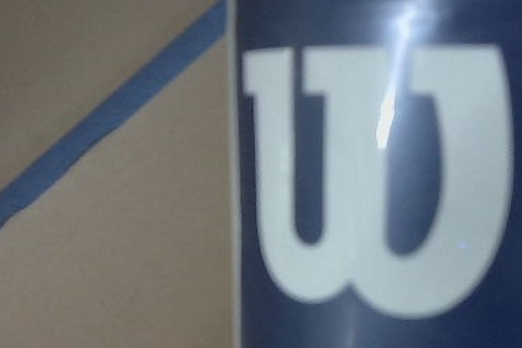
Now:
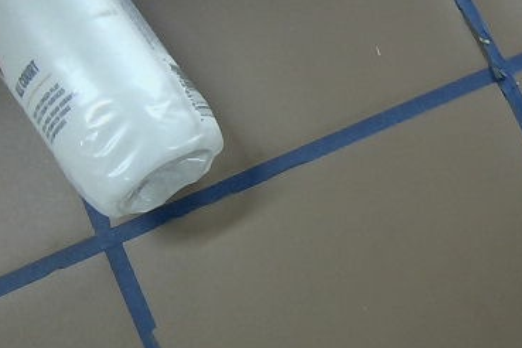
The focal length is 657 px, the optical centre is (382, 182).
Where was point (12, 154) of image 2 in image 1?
out of view
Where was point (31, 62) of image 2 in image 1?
out of view
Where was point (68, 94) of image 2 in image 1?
out of view
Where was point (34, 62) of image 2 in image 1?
out of view
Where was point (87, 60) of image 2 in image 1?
out of view
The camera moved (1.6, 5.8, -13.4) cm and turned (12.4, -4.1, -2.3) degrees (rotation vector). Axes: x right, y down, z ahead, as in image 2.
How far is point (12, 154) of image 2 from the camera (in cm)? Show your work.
In image 1: out of view, so can't triangulate
Depth ≈ 36.0 cm
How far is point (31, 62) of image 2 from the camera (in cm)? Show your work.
In image 1: out of view, so can't triangulate
Depth ≈ 29.8 cm
